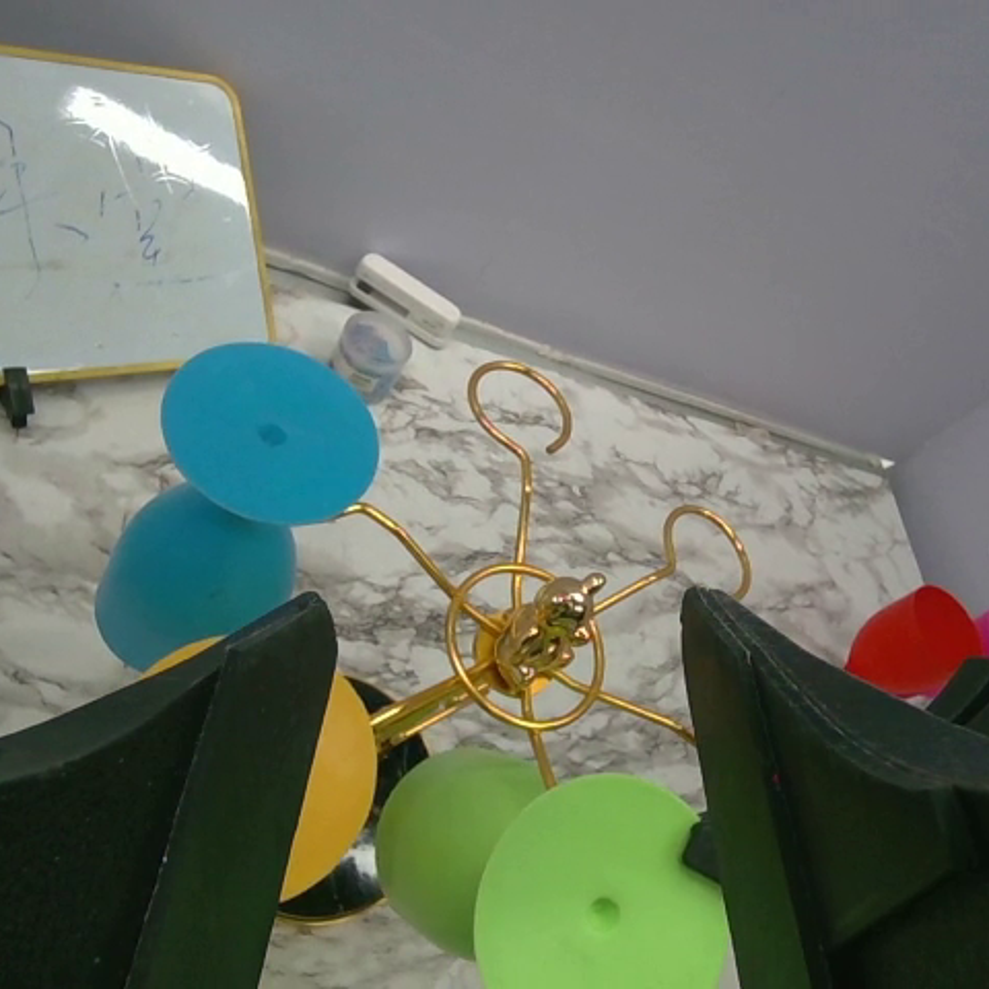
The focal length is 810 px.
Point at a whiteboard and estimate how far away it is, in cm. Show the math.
Location: (69, 231)
Endpoints: (75, 60), (75, 376)
Span in pixels = 376 - 60 = 316 px
Physical span ≈ 21.0 cm
Depth = focal length * physical span / span in pixels = 810 * 21.0 / 316 = 53.8 cm
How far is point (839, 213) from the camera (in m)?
0.749
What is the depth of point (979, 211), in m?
0.759
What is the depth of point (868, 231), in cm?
77.1
